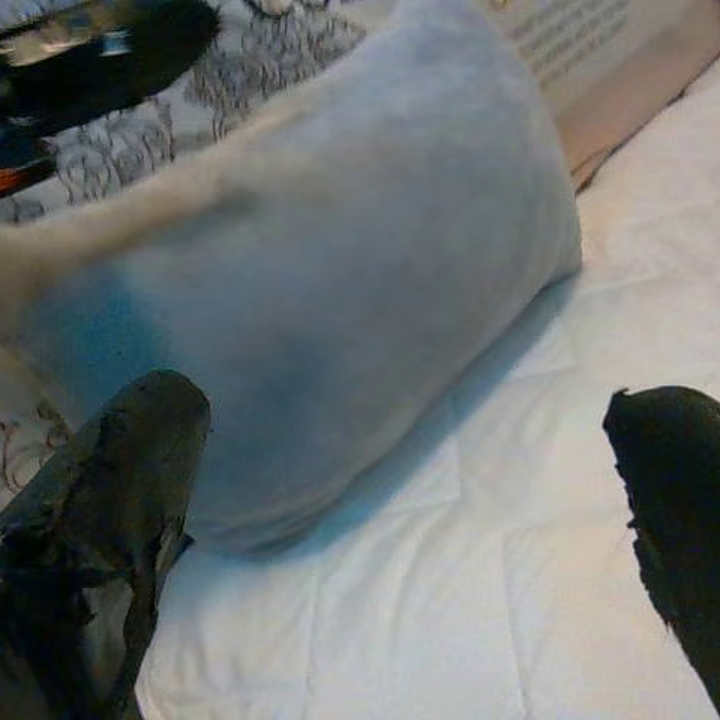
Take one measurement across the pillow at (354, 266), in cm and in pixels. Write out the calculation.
True size: about 36.8 cm
Edge pixels: (67, 413), (564, 160)
Size in pixels = sqrt((564 - 67)^2 + (413 - 160)^2) = 558 px
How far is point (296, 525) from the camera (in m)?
0.364
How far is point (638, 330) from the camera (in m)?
0.433
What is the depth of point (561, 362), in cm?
43.1
